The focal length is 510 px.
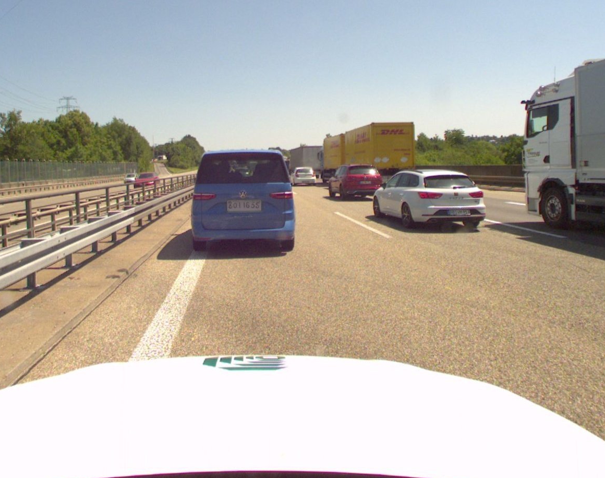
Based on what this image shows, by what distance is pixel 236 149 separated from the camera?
918cm

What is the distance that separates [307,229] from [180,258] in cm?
462

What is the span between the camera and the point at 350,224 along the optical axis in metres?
13.5

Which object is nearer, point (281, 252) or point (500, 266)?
point (500, 266)

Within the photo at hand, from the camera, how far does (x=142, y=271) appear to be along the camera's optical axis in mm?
7555

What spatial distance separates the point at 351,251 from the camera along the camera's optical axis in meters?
9.25

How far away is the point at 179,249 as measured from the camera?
9404 millimetres

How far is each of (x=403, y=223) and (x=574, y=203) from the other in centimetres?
368

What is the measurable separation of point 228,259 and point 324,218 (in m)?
6.98

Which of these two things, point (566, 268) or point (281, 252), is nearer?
point (566, 268)

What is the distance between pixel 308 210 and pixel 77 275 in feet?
38.3

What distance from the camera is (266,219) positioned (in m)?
8.88

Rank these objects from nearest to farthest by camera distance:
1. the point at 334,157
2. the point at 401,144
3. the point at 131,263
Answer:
the point at 131,263
the point at 401,144
the point at 334,157

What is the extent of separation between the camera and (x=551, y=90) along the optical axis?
12723mm

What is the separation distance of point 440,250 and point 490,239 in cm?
187

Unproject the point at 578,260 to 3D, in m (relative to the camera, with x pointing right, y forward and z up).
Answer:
(4.25, 8.73, -0.26)

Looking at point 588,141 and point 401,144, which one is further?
point 401,144

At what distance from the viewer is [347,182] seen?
2266 centimetres

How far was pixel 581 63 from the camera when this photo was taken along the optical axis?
11.4 m

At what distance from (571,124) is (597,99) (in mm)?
2578

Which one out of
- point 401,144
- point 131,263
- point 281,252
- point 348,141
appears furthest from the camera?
point 348,141

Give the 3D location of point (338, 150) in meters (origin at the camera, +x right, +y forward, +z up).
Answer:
(2.56, 39.69, 6.87)

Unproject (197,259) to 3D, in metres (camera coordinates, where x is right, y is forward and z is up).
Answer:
(-1.81, 8.52, -0.34)
